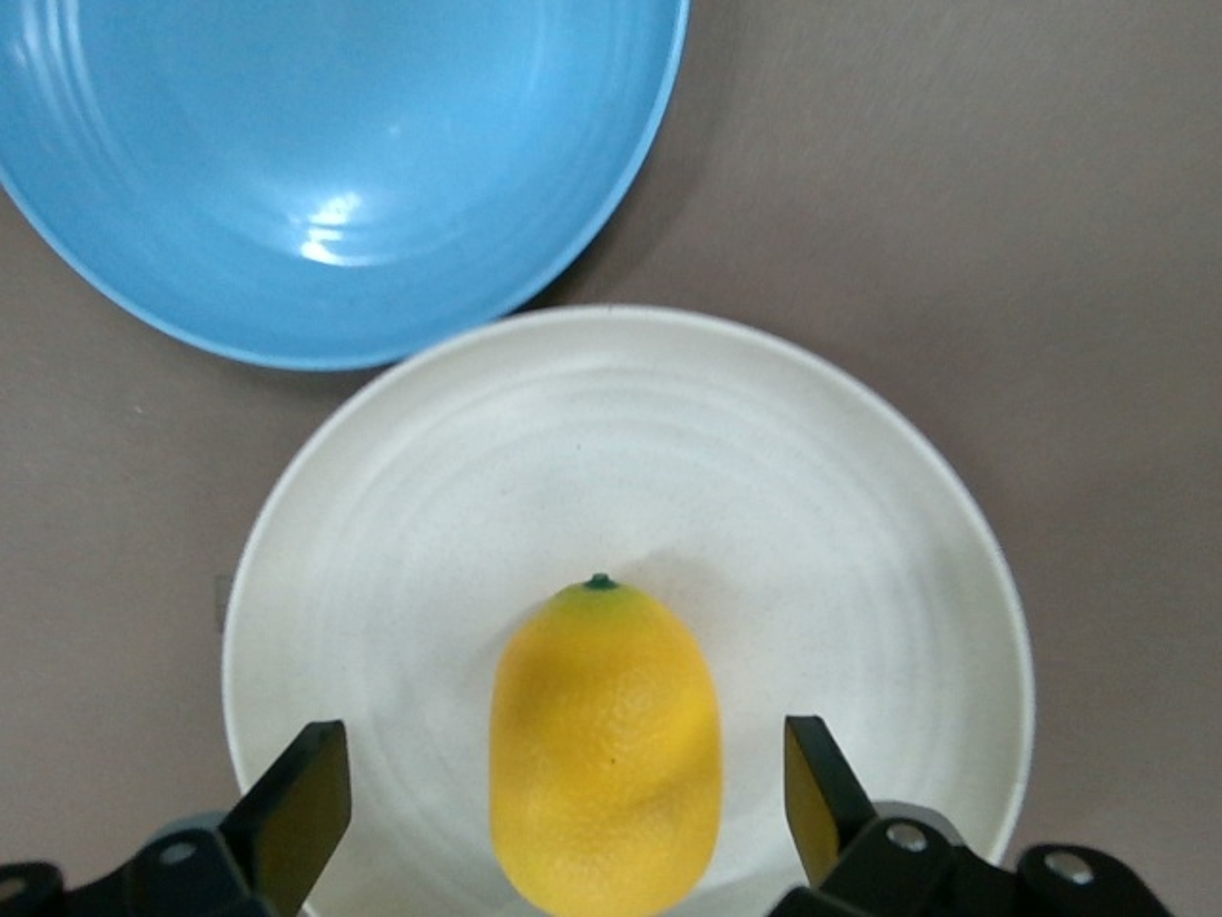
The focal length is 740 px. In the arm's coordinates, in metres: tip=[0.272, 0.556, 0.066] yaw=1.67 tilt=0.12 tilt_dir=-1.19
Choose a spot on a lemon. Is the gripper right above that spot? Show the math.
Lemon: at (604, 763)
Going straight down, the gripper lands at: (571, 717)
Gap right in the image ≈ 0.008 m
Gap up in the image ≈ -0.009 m
Image right, in the arm's axes = (cos(yaw), sin(yaw)) = (cos(1.67), sin(1.67)) = (-0.099, 0.995)
Image up, in the arm's axes = (-sin(yaw), cos(yaw)) = (-0.995, -0.099)
Move = gap right · image right + gap up · image up = 0.008 · (-0.099, 0.995) + (-0.009) · (-0.995, -0.099) = (0.008, 0.009) m
New position = tip + move = (0.272, 0.556) + (0.008, 0.009) = (0.280, 0.565) m
Distance to move = √(0.008² + 0.009²) = 0.012 m
Lined up (within 0.02 m)? 0.012 < 0.02, so yes
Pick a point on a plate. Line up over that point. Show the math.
Plate: at (669, 449)
Going straight down, the gripper lands at: (571, 717)
Gap right in the image ≈ 0.021 m
Gap up in the image ≈ 0.056 m
Image right, in the arm's axes = (cos(yaw), sin(yaw)) = (cos(1.67), sin(1.67)) = (-0.099, 0.995)
Image up, in the arm's axes = (-sin(yaw), cos(yaw)) = (-0.995, -0.099)
Move = gap right · image right + gap up · image up = 0.021 · (-0.099, 0.995) + 0.056 · (-0.995, -0.099) = (-0.058, 0.015) m
New position = tip + move = (0.272, 0.556) + (-0.058, 0.015) = (0.214, 0.571) m
Distance to move = √((-0.058)² + 0.015²) = 0.060 m
Lined up to begin with (within 0.02 m)? 0.060 ≥ 0.02, so no
